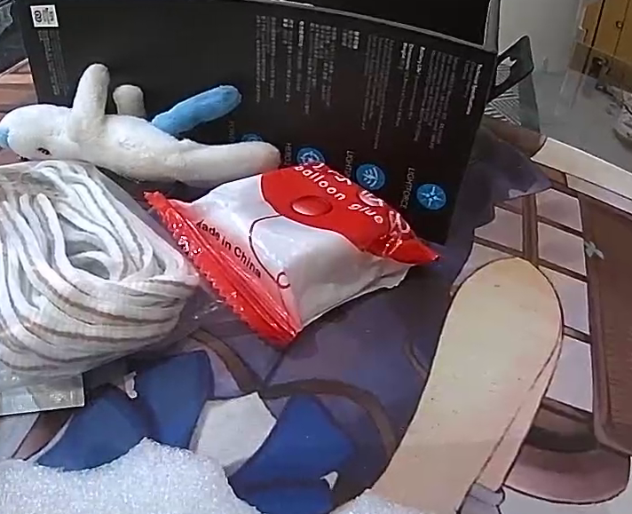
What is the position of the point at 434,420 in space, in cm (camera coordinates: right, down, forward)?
(3.2, 4.2, 13.8)

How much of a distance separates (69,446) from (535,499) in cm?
12.1

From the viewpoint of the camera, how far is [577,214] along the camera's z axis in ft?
0.737

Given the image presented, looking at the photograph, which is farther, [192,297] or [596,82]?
[596,82]

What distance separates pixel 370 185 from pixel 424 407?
8.0 centimetres

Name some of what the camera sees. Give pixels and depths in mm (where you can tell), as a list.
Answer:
- rope (64,266)
- black box (259,27): 163 mm

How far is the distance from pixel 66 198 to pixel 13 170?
0.99 inches

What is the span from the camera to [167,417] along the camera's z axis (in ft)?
0.423

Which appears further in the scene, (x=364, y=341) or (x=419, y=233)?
(x=419, y=233)

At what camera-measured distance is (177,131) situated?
174 mm

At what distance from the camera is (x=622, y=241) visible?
0.217 m

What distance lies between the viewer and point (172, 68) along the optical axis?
0.594 feet

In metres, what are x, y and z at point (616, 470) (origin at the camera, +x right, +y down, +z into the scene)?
(0.090, 0.055, 0.132)

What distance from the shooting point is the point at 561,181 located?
24.4 cm

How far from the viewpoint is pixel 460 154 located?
6.65 inches

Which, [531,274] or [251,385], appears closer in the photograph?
[251,385]

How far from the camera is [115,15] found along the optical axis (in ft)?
0.565

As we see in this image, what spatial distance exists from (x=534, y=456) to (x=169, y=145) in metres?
0.143
